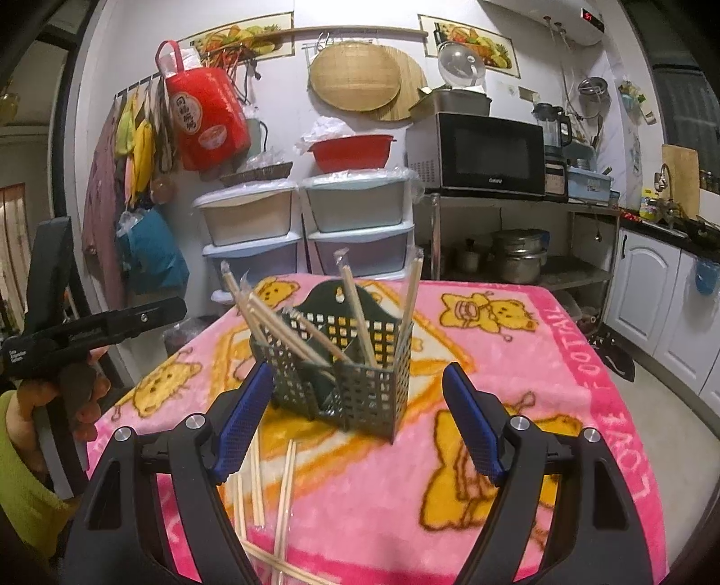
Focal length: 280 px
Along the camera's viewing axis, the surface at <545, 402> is 285 mm out.
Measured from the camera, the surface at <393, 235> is 825 mm away.
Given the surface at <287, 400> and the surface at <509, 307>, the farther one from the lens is the surface at <509, 307>.
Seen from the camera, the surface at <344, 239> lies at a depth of 811 mm.
